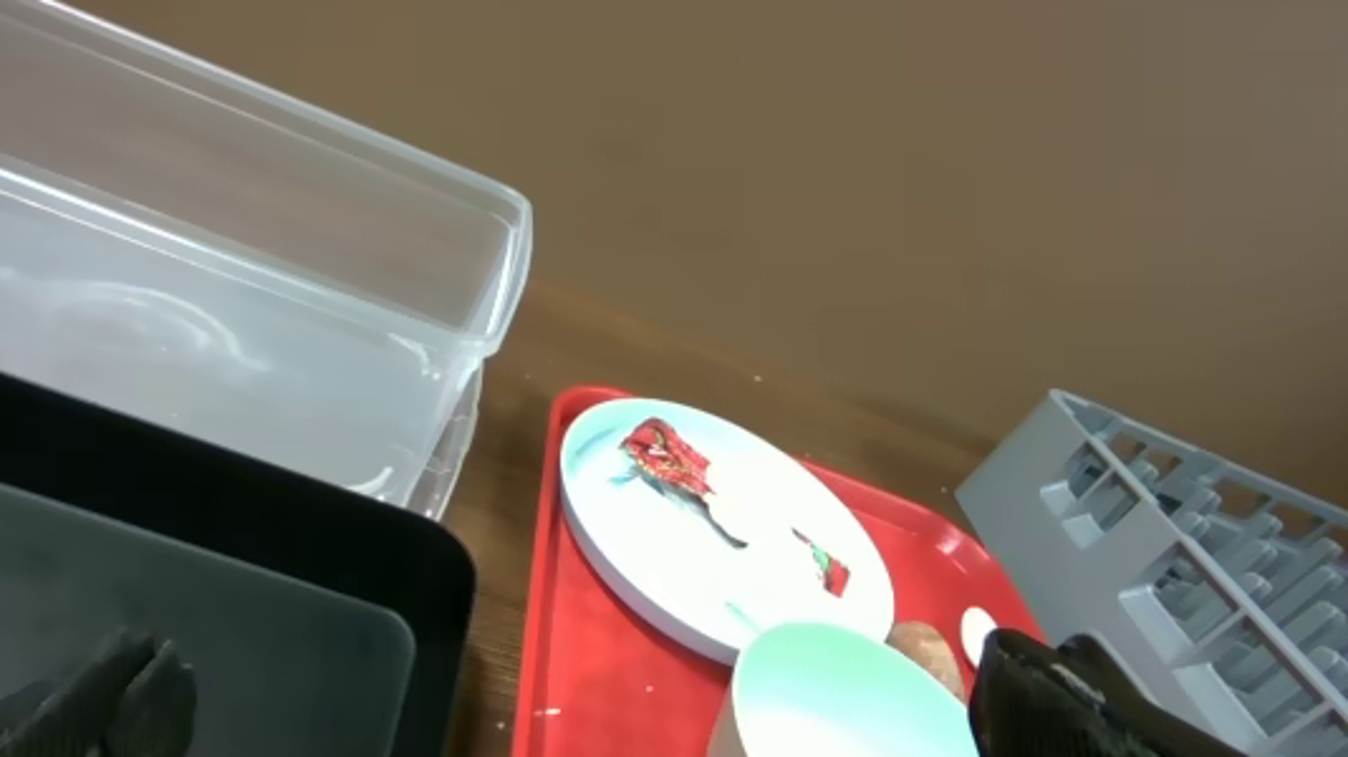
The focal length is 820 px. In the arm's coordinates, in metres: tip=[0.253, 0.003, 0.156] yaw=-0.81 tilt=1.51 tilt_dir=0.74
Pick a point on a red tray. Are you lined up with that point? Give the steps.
Red tray: pixel (622, 695)
Spot straight below the gripper: below the picture
Offset right in the picture ≈ 0.088 m
Offset up in the picture ≈ 0.150 m
Picture right, in the arm's axes = (cos(yaw), sin(yaw)) = (cos(-0.81), sin(-0.81)) = (0.689, -0.724)
Picture up, in the arm's axes = (-sin(yaw), cos(yaw)) = (0.724, 0.689)
Move = offset right · picture right + offset up · picture up = 0.088 · (0.689, -0.724) + 0.150 · (0.724, 0.689) = (0.169, 0.040) m
Target = tip + move = (0.253, 0.003) + (0.169, 0.040) = (0.422, 0.043) m
Length of the move = √(0.169² + 0.040²) = 0.174 m
Lined up (within 0.02 m)? 0.174 ≥ 0.02, so no
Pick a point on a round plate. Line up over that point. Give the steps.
Round plate: pixel (713, 591)
Spot straight below the gripper: below the picture
Offset right in the picture ≈ 0.131 m
Offset up in the picture ≈ 0.213 m
Picture right, in the arm's axes = (cos(yaw), sin(yaw)) = (cos(-0.81), sin(-0.81)) = (0.689, -0.724)
Picture up, in the arm's axes = (-sin(yaw), cos(yaw)) = (0.724, 0.689)
Move = offset right · picture right + offset up · picture up = 0.131 · (0.689, -0.724) + 0.213 · (0.724, 0.689) = (0.244, 0.052) m
Target = tip + move = (0.253, 0.003) + (0.244, 0.052) = (0.497, 0.055) m
Length of the move = √(0.244² + 0.052²) = 0.249 m
Lined up to begin with (within 0.02 m)? 0.249 ≥ 0.02, so no
